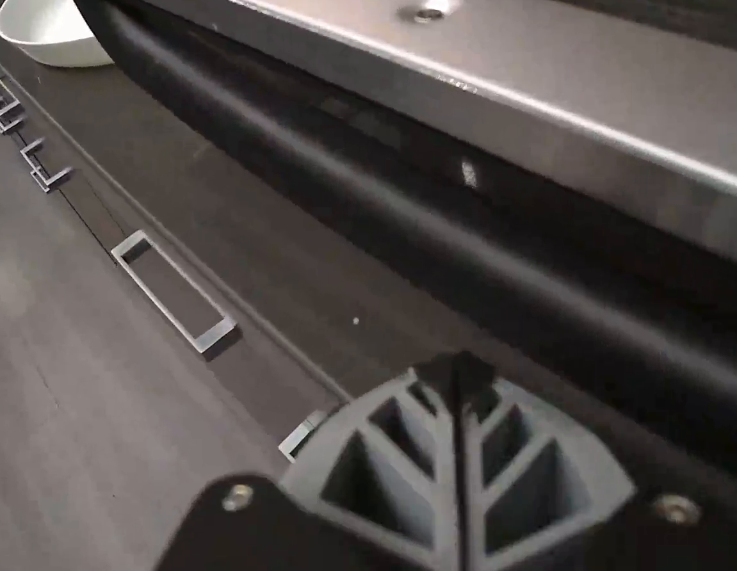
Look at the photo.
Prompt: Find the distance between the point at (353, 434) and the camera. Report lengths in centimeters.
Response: That's 9.7 cm.

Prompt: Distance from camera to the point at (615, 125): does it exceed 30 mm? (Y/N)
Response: Y

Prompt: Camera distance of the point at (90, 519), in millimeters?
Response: Estimated at 1127 mm.

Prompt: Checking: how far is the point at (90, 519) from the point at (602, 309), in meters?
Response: approx 1.217 m

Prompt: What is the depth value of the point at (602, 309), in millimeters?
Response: Maybe 113 mm.

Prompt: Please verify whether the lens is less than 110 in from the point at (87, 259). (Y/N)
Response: Y

